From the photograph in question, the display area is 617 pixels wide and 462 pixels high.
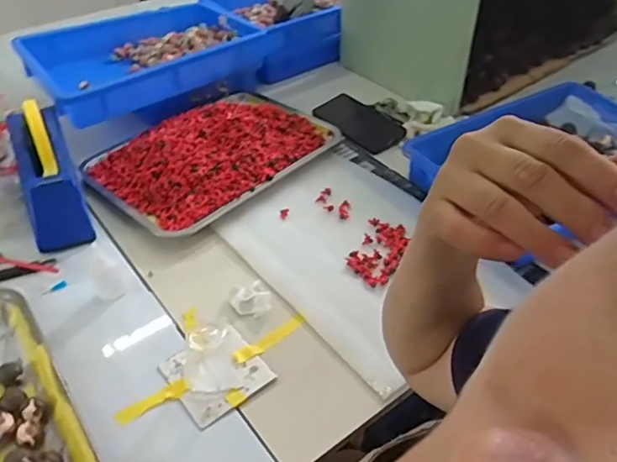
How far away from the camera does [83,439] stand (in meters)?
0.481

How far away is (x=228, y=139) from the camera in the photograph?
0.809 meters

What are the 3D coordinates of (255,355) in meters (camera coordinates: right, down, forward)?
(-0.056, 0.132, 0.563)

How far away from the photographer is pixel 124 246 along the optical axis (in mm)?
691

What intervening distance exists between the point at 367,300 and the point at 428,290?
22.3 centimetres

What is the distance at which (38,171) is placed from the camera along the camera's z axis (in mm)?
675

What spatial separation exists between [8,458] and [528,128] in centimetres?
49.6

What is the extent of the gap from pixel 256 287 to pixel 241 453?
191 mm

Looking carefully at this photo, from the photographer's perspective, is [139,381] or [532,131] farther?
[139,381]

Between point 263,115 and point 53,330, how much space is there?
0.462 m

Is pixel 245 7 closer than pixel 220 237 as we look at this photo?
No

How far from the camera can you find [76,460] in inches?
18.72

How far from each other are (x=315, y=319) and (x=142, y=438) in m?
0.217

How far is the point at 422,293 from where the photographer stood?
40.4 cm

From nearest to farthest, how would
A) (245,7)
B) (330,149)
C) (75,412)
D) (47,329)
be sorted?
(75,412) → (47,329) → (330,149) → (245,7)

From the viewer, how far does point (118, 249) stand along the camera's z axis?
0.693 m

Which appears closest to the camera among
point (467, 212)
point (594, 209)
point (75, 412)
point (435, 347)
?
point (594, 209)

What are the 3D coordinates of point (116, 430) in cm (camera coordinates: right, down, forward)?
(-18.5, 19.3, 51.4)

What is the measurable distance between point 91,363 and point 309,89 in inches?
27.39

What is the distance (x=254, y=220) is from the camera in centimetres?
73.2

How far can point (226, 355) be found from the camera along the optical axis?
0.568m

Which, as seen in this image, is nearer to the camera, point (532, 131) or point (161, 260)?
point (532, 131)

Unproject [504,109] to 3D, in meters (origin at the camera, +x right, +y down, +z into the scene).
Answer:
(0.329, -0.204, 0.894)
